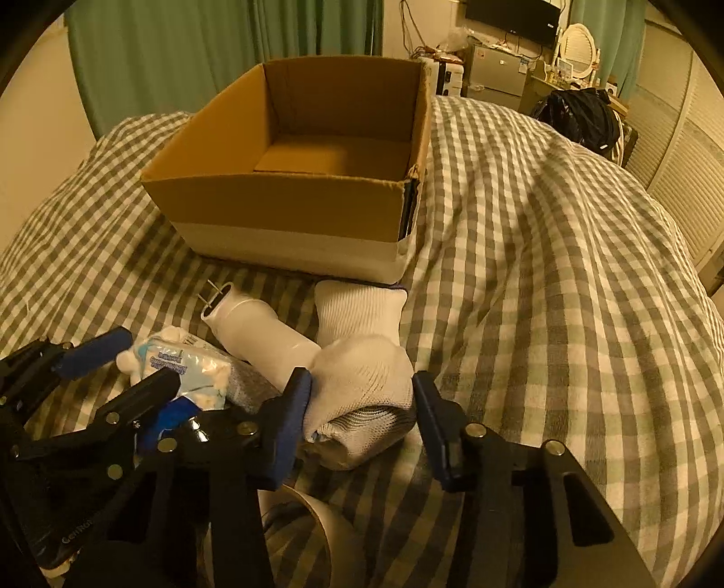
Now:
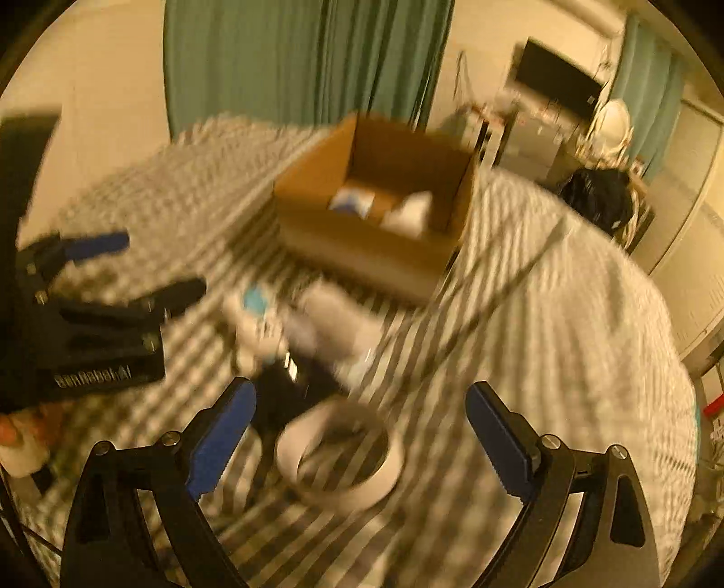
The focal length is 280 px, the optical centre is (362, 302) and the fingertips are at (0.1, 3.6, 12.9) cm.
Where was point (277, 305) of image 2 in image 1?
[188, 337]
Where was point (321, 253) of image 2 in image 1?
[231, 247]
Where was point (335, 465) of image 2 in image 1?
[282, 564]
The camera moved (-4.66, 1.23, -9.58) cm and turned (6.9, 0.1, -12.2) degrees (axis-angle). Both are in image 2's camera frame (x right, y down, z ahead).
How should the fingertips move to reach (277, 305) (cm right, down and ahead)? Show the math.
In image 1: (188, 337)
Lens distortion: too large to triangulate
Estimated depth ~ 27.4 cm
Right of the camera ~ -8.6 cm
Down from the camera ~ 0.2 cm
Offset = (right, down, depth) - fingertips = (-8.6, 0.2, 27.4) - (0.1, 3.6, 12.9) = (-8.7, -3.4, 14.5) cm
Is that point where the fingertips would close? no
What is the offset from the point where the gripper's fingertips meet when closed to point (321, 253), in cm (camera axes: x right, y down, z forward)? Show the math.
In image 1: (231, 247)
Lens distortion: too large to triangulate
Estimated depth ~ 28.1 cm
Right of the camera = (x - centre x) * depth / focal length = (321 - 362) * 28.1 / 280 = -4.1 cm
Down from the camera = (y - centre y) * depth / focal length = (253 - 302) * 28.1 / 280 = -4.9 cm
Offset = (right, down, depth) - fingertips = (-4.1, -4.9, 28.1) - (0.1, 3.6, 12.9) = (-4.2, -8.5, 15.2) cm
Is that point where the fingertips would close? no
